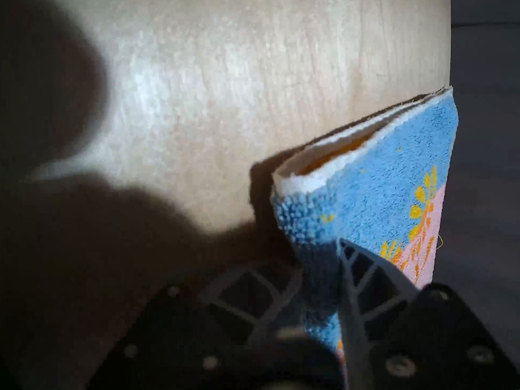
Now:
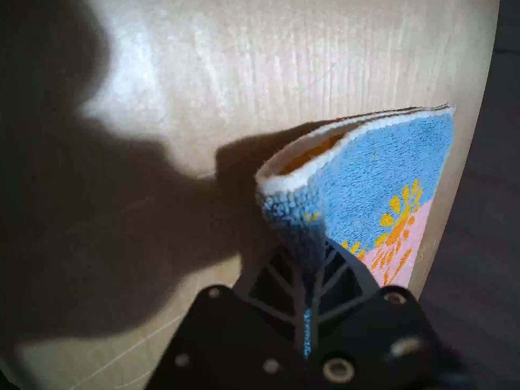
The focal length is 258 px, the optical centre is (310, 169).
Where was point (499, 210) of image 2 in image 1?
[491, 203]
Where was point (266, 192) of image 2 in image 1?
moved
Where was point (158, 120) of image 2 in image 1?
moved
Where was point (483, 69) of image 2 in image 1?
[439, 81]
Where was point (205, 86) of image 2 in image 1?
moved
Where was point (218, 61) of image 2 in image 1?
moved
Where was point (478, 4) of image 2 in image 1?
out of view
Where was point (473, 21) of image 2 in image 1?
[406, 23]
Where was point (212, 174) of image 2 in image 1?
moved
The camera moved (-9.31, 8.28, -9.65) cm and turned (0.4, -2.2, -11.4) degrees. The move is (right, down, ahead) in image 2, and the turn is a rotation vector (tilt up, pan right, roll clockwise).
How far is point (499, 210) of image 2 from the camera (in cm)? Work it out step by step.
Same point in image 1: (491, 203)
Lens distortion: too large to triangulate
Depth: about 84.7 cm
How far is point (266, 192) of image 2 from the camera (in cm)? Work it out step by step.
Same point in image 1: it moved, so can't triangulate
Depth: about 9.1 cm
